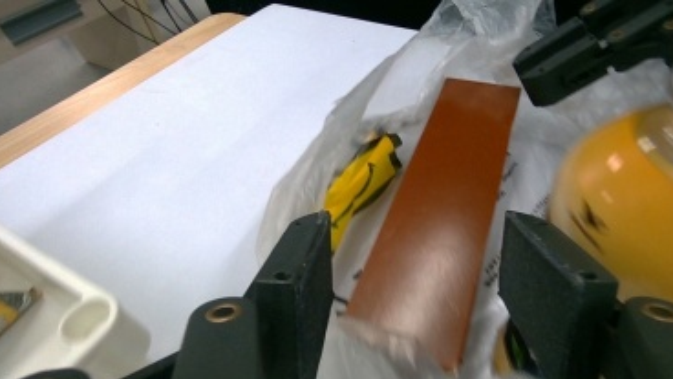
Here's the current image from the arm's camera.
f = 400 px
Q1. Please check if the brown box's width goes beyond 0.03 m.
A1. Yes.

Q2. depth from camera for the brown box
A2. 0.182 m.

